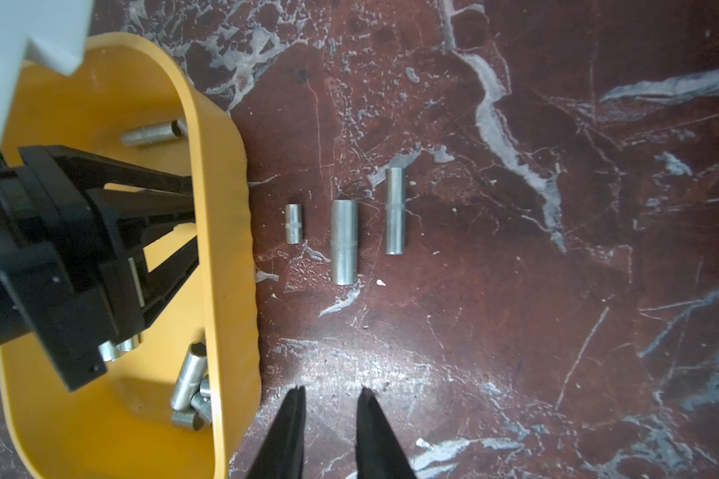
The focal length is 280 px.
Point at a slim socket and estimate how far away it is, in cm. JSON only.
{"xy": [195, 364], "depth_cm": 19.9}
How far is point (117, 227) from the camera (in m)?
0.112
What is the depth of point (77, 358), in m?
0.108
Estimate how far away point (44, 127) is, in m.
0.188
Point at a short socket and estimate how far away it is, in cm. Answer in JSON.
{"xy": [291, 209], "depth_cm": 18.0}
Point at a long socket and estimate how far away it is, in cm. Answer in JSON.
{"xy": [344, 207], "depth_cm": 16.5}
